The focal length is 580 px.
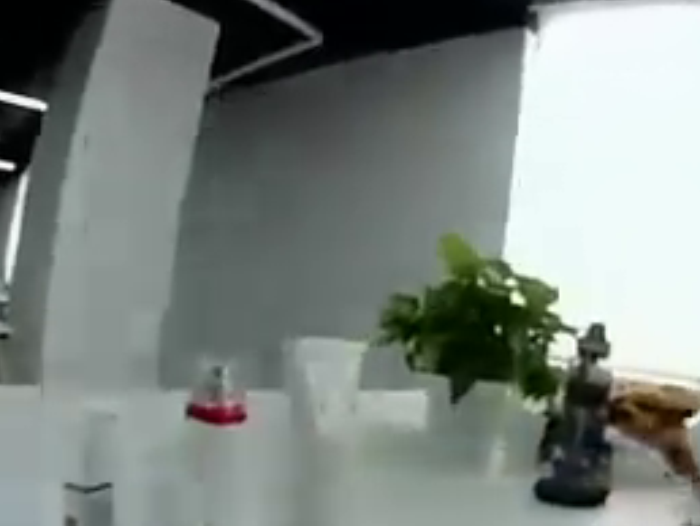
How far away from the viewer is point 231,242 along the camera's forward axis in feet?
11.132

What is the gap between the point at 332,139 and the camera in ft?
10.550

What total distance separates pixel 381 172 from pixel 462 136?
477mm

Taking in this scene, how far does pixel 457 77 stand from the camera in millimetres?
2899

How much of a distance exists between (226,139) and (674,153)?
260.8 cm

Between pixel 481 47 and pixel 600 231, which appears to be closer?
pixel 600 231

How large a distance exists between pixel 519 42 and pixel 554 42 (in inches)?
7.17

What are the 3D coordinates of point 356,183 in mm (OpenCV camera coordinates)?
(35, -433, 3091)

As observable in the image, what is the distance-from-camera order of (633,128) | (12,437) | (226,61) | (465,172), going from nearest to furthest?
(12,437), (633,128), (465,172), (226,61)

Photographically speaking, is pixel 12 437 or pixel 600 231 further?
pixel 600 231

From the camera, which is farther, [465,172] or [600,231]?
[465,172]

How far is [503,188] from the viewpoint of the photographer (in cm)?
267.1

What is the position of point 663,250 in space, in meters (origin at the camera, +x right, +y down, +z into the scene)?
(1.350, -0.089, 2.231)

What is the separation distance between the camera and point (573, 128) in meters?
2.560

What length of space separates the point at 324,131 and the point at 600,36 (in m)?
1.608

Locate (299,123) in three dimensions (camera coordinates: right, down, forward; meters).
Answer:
(-0.299, -0.835, 3.349)

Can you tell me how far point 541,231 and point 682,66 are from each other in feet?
3.530

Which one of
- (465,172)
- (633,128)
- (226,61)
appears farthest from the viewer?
(226,61)

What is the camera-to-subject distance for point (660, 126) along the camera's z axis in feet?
7.516

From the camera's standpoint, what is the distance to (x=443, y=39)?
3.016 meters

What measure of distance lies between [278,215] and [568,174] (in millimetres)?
1611

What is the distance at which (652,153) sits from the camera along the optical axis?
2.309m

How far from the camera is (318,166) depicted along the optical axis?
3224 mm
